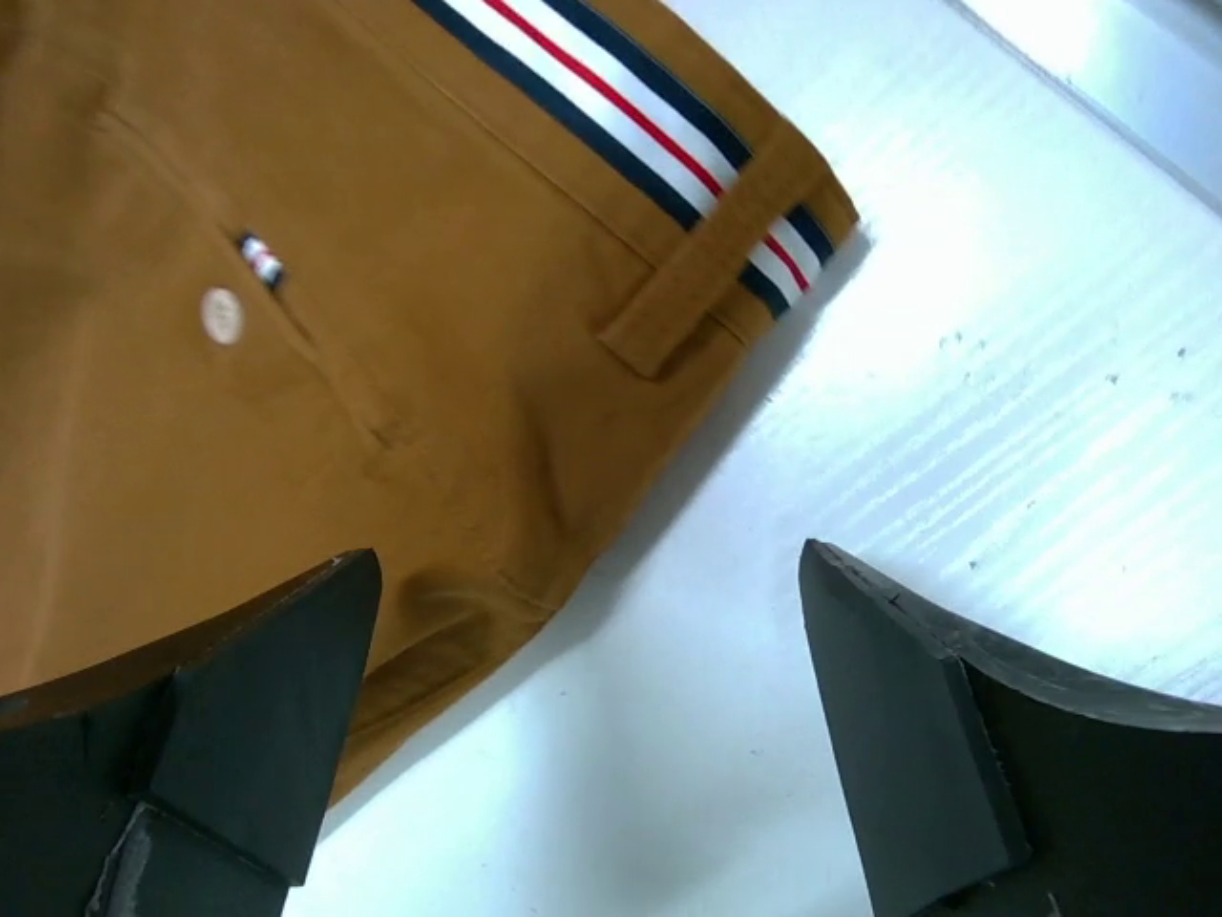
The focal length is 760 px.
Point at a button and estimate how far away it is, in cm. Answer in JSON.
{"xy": [222, 314], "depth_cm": 20.0}
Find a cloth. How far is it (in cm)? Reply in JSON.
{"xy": [396, 277], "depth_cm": 17.5}
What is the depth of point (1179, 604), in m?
0.14
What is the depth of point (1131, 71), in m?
0.14
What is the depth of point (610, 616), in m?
0.19
